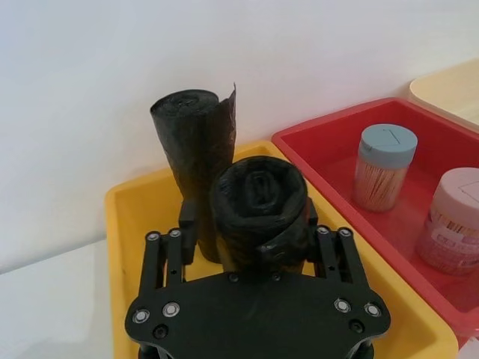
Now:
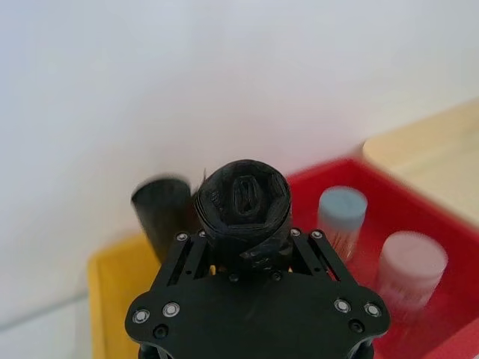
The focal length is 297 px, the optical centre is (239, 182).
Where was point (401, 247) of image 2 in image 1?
[463, 182]
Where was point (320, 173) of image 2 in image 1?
[360, 112]
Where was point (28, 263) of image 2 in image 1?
[44, 195]
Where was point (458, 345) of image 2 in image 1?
out of view
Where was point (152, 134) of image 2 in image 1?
[174, 52]
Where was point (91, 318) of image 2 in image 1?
[108, 248]
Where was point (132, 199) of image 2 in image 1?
[152, 110]
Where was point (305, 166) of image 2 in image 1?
[343, 106]
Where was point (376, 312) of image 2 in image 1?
on the gripper
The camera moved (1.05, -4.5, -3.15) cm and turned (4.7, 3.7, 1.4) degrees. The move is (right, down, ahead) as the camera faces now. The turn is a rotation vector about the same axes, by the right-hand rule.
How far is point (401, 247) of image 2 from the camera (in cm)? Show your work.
Match in image 1: (463, 182)
Lens distortion: small
Corrected for the turn = (463, 182) rotated by (-4.7, -3.7, -1.4) degrees = (435, 201)
Shift in y = 201 - 247 = -46 px
Pixels from centre = 201 - 182 = 19 px
Depth = (focal length * move down - pixels from centre * move ahead) / shift = (297 * (-4.5) - 19 * (-3.15)) / (-46) = (-1336.5 - (-59.85)) / (-46) = -1276.65 / (-46) = 27.8 cm
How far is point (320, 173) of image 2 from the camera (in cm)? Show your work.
Match in image 1: (360, 112)
Lens distortion: small
Corrected for the turn = (360, 112) rotated by (-4.7, -3.7, -1.4) degrees = (335, 136)
Shift in y = 136 - 173 = -37 px
Pixels from centre = 136 - 182 = -46 px
Depth = (focal length * move down - pixels from centre * move ahead) / shift = (297 * (-4.5) - (-46) * (-3.15)) / (-37) = (-1336.5 - 144.9) / (-37) = -1481.4 / (-37) = 40.0 cm
